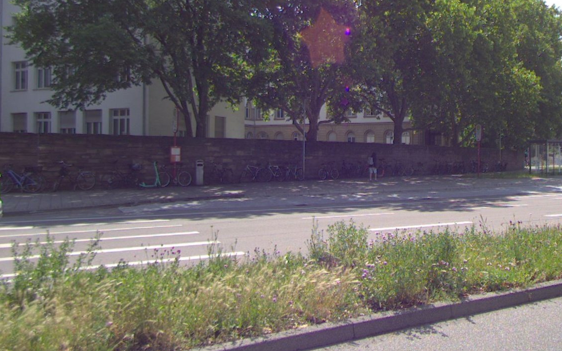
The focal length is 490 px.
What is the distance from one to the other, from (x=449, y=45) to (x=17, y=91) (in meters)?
29.6

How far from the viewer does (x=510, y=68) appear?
3247 centimetres

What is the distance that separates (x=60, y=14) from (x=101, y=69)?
17.1 feet

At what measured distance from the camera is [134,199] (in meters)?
17.7

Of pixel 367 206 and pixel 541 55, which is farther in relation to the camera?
pixel 541 55

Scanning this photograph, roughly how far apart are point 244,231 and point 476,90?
2664cm

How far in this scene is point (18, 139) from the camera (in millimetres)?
20635

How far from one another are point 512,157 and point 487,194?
4388 cm

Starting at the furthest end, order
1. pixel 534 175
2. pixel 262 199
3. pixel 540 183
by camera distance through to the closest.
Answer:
pixel 534 175 → pixel 540 183 → pixel 262 199

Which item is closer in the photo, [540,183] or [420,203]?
[420,203]

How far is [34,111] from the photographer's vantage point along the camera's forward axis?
36371mm

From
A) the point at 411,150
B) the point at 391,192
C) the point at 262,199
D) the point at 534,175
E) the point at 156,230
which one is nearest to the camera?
the point at 156,230

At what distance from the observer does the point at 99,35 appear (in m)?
18.2

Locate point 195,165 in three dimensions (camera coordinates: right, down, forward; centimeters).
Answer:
(-391, -48, 2375)

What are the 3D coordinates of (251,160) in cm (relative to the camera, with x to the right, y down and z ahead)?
(-151, -76, 2639)

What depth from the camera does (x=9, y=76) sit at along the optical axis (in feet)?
122

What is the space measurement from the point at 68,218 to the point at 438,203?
417 inches

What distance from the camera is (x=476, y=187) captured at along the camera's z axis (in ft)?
77.3

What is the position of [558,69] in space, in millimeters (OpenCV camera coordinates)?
(25602, -9419, 42069)

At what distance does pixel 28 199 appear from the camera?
16.5m

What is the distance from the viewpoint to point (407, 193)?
2061 cm

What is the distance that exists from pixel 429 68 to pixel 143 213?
802 inches

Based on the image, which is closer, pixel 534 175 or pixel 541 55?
pixel 534 175
